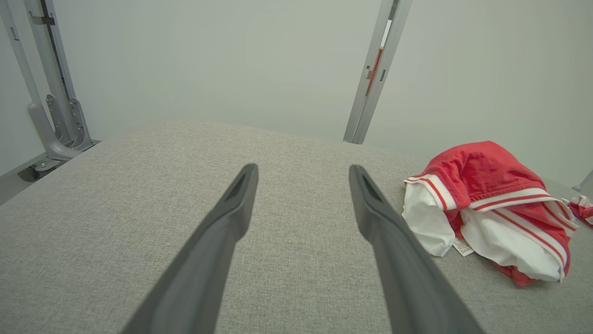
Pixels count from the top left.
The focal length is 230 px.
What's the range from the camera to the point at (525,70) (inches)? 26.3 in
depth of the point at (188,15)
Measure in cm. 63.8 cm
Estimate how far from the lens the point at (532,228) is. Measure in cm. 24.0 cm
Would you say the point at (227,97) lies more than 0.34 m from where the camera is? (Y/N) Y
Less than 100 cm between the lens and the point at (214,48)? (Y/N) Y
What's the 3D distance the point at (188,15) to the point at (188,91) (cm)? 22.1 cm
